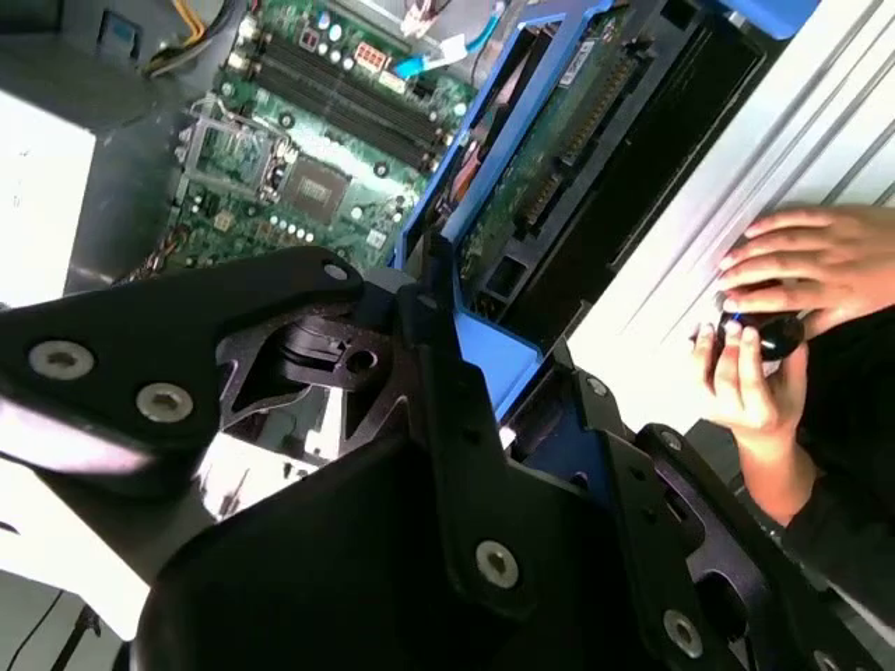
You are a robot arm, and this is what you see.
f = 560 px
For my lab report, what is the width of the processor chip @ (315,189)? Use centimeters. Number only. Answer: 4.1
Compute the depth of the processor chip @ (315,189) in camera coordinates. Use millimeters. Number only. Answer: 421
